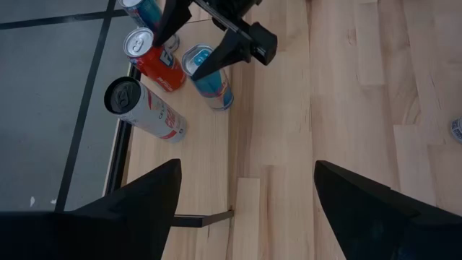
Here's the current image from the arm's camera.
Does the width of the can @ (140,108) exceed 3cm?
Yes.
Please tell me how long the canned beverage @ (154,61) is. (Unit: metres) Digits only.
0.128
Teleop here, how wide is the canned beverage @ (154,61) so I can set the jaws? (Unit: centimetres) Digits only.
5.9
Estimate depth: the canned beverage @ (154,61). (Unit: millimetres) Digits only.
383
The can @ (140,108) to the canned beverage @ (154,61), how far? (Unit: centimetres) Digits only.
11.3
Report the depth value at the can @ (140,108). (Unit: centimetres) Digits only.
30.9
